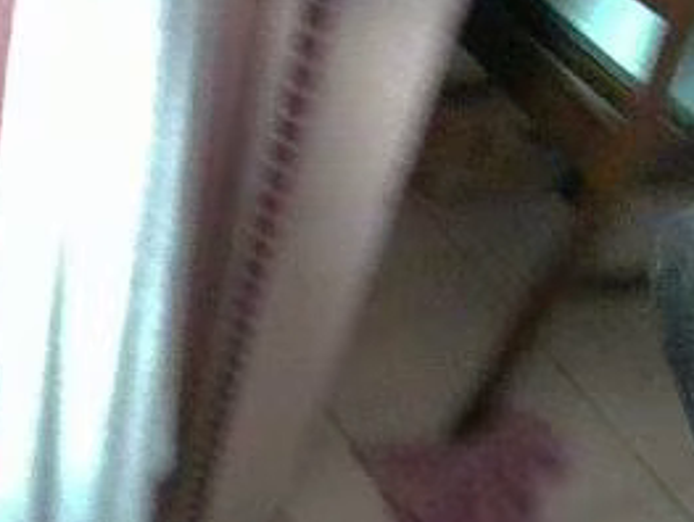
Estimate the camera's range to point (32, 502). 604 mm
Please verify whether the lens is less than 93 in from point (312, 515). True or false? true
